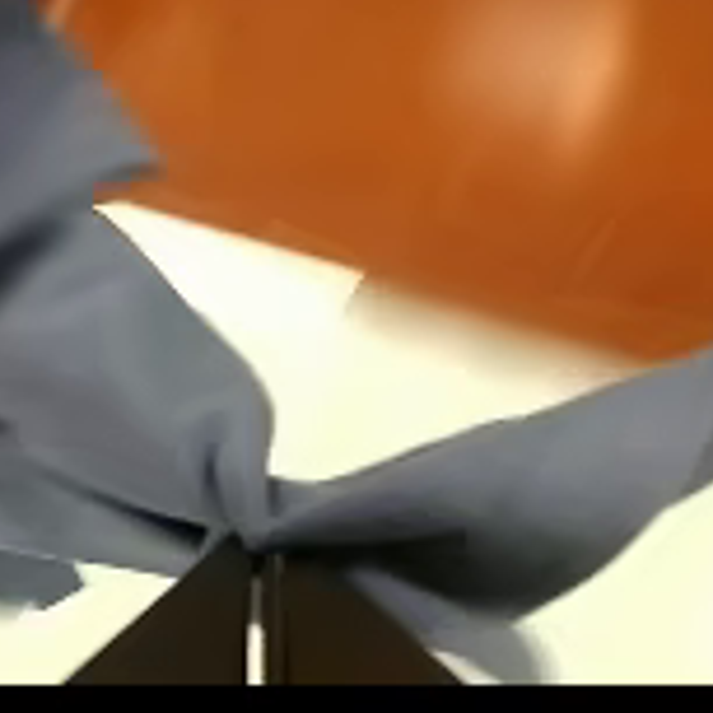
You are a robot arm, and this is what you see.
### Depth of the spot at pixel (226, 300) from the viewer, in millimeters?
766mm

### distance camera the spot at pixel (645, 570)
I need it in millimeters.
633mm

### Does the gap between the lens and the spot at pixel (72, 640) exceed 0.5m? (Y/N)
Y

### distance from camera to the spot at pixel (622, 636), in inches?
24.4in

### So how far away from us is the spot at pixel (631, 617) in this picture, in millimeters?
624mm

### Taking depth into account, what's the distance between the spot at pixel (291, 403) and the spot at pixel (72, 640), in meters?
0.208m

